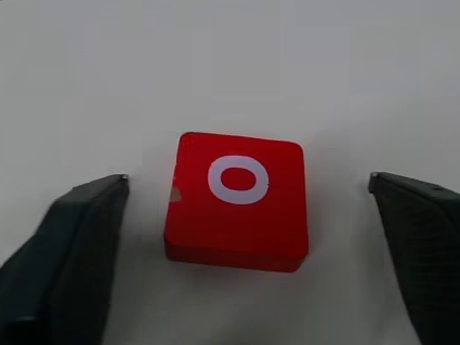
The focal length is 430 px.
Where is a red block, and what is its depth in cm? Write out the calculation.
Position in the image: (238, 202)
Opposite edges: (171, 194), (305, 208)
Apparent size = √((305 - 171)² + (208 - 194)²) = 135 px
True size ≈ 3.0 cm
Depth = focal length × true size / apparent size = 430 × 3.0 / 135 = 9.6 cm
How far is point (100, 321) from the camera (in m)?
0.074
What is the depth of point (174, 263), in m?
0.095
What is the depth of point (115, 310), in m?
0.089
